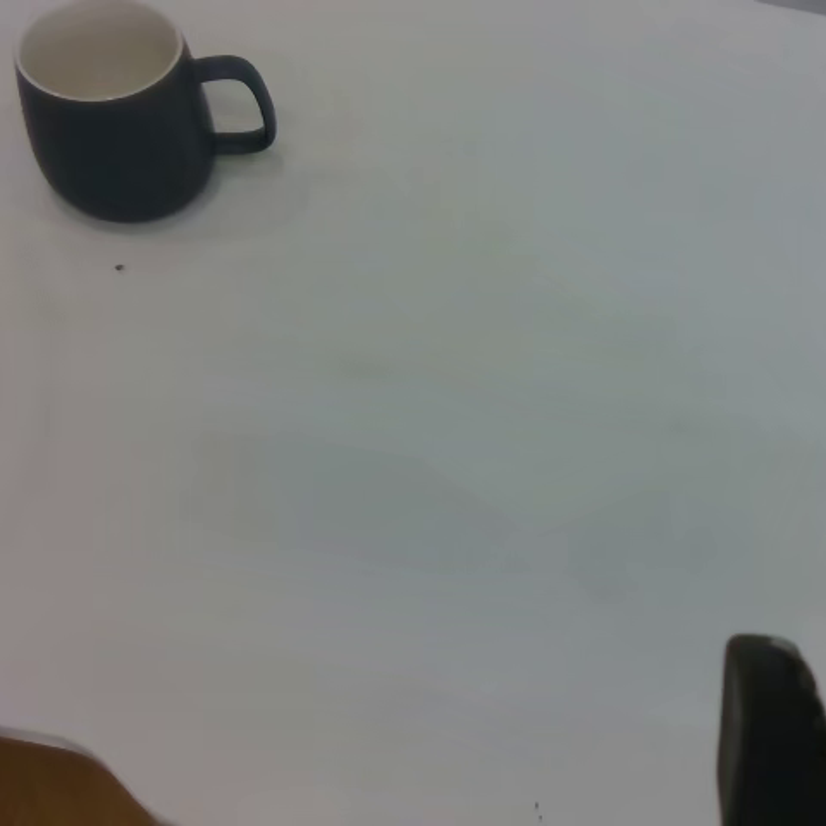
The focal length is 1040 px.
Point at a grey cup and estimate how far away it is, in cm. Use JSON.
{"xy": [119, 110], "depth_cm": 49.9}
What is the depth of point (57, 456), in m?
0.49
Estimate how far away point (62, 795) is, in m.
0.42
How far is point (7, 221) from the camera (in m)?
0.56
